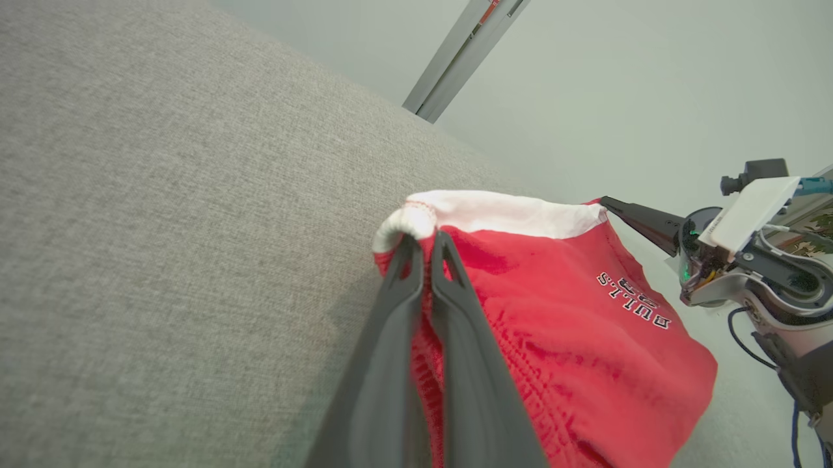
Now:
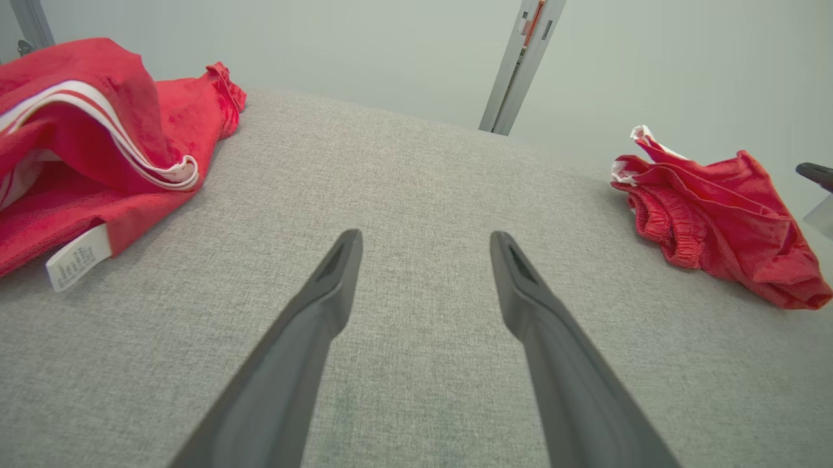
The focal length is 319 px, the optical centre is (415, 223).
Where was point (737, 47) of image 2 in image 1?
[675, 98]
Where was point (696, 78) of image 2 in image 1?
[631, 117]
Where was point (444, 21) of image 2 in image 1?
out of view
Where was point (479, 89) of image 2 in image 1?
[417, 52]
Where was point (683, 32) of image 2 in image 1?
[639, 65]
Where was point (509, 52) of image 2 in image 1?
[464, 18]
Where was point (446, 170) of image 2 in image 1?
[341, 197]
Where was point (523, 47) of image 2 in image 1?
[479, 22]
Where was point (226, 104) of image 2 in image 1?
out of view
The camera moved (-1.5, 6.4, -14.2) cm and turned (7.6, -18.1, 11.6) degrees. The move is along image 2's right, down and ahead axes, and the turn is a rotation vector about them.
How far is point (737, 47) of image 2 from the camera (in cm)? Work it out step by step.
Match in image 1: (675, 98)
Lens distortion: too large to triangulate
Estimated depth ≈ 62.1 cm
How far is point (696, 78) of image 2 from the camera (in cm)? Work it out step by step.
Match in image 1: (631, 117)
Lens distortion: too large to triangulate
Estimated depth ≈ 66.5 cm
